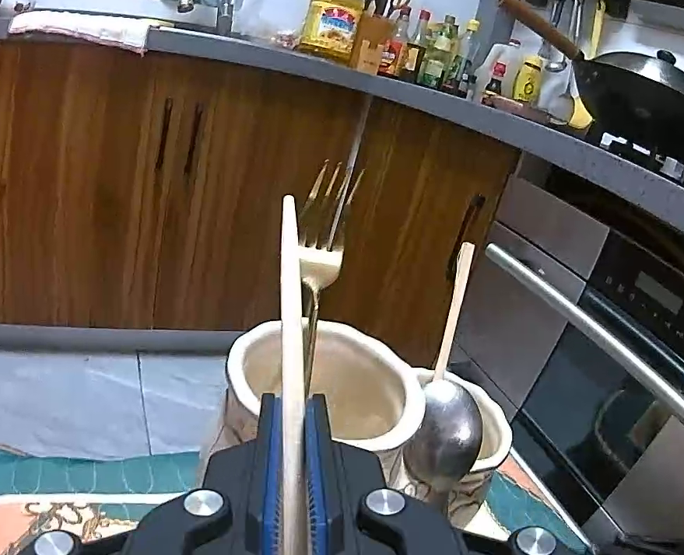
(1) Which object has the greater depth, the surface at x=670, y=314 or the surface at x=351, y=207?
Solution: the surface at x=351, y=207
(2) the surface at x=24, y=326 or the surface at x=436, y=30 nearer to camera
Solution: The surface at x=24, y=326, it seems.
(3) The surface at x=598, y=333 is less than 700 mm from camera, true? Write 1 for yes and 0 for no.
Solution: 1
(4) Guess how far the surface at x=573, y=500 is from the lens.
Solution: Somewhere near 536 mm.
(5) Tell me the distance between the camera and the surface at x=148, y=11.
Solution: It's about 1191 mm away.
